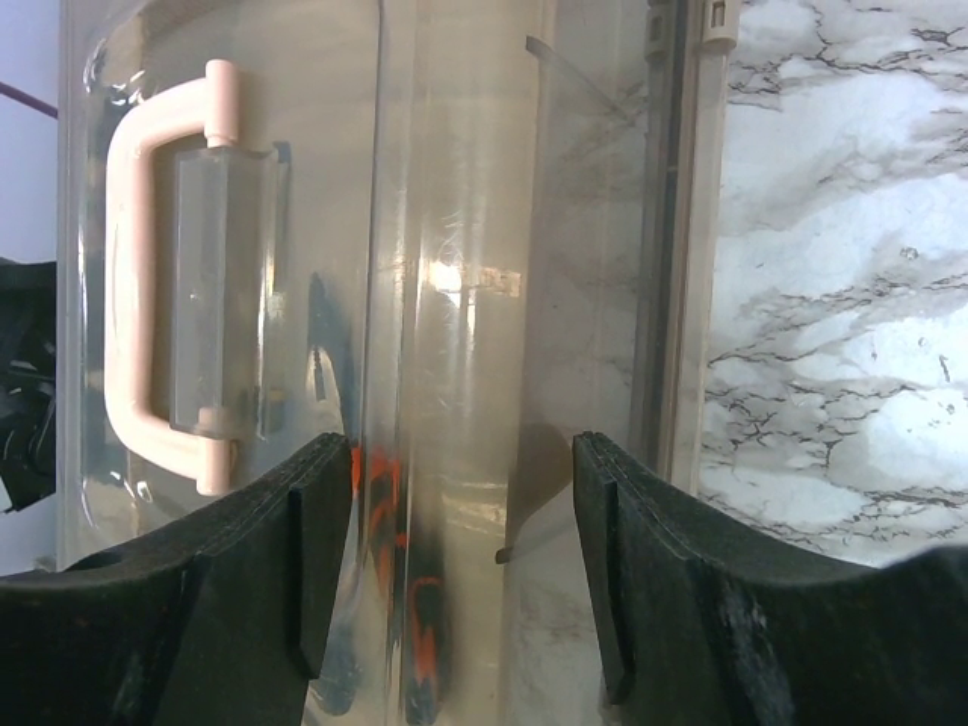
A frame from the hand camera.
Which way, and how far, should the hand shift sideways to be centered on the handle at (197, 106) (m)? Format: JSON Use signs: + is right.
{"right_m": -0.076}
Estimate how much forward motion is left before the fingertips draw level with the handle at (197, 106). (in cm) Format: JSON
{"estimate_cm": 8.3}
